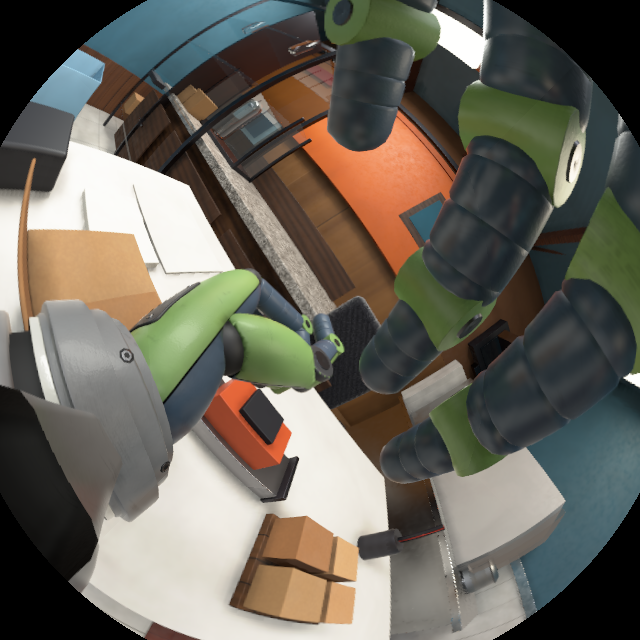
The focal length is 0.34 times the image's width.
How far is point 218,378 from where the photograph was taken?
2.58 inches

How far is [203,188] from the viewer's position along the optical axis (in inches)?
35.34

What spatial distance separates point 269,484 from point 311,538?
120 mm

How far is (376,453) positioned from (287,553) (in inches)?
65.64

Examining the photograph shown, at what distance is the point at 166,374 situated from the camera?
0.154ft

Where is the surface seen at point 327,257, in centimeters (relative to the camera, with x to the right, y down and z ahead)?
(5.3, -43.9, 149.7)

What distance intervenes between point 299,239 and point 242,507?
1530mm

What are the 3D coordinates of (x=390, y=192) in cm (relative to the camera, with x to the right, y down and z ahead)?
(69.9, -126.5, 184.4)

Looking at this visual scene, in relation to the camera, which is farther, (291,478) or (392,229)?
(392,229)

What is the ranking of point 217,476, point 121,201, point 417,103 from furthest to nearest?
point 417,103, point 121,201, point 217,476

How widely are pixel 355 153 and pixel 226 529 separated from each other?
264.3 centimetres

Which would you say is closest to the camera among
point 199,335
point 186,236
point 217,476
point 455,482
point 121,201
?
point 199,335

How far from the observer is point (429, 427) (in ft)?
0.118

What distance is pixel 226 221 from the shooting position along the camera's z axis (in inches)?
39.50

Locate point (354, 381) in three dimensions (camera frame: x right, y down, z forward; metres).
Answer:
(0.179, 0.319, 1.098)

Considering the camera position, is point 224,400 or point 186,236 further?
point 186,236

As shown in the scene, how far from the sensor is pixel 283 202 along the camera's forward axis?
4.775 feet

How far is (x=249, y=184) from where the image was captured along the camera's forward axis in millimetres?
1310

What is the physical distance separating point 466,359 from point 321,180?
8.465 ft

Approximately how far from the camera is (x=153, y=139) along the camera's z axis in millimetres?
859

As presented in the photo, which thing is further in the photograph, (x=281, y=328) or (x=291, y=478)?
(x=291, y=478)

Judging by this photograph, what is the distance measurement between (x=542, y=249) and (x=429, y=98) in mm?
2254

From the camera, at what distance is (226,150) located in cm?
112.0
